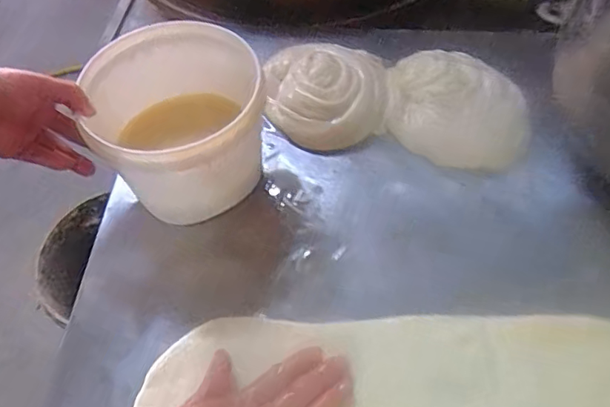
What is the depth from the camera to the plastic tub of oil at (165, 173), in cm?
60.0
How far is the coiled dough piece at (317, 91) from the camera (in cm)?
69.7
